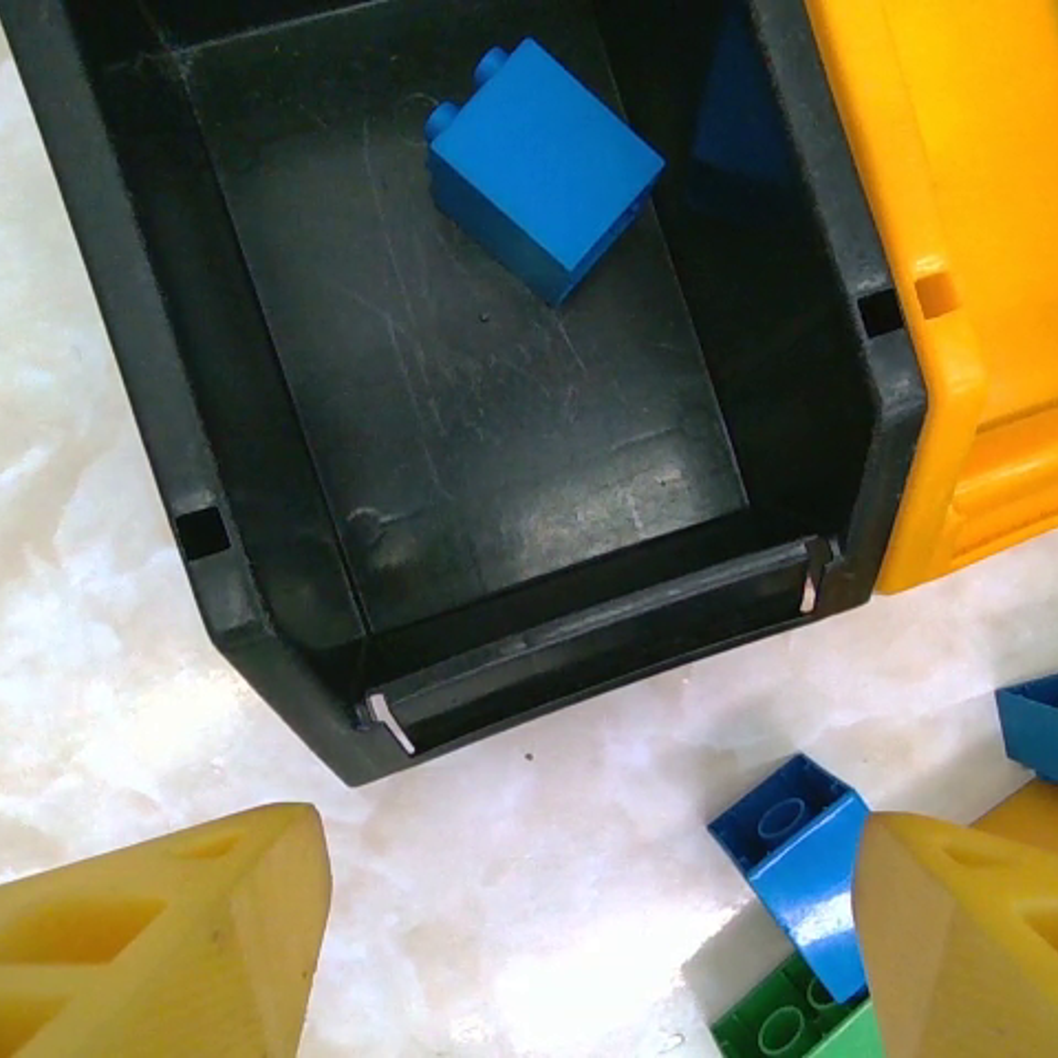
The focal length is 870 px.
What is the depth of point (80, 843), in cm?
20.1
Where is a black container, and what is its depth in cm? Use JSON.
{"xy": [463, 505], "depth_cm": 20.9}
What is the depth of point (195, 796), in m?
0.204
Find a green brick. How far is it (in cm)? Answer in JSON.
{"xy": [787, 1015], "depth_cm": 20.9}
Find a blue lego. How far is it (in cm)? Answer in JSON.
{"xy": [538, 170], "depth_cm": 17.8}
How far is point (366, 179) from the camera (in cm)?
20.4
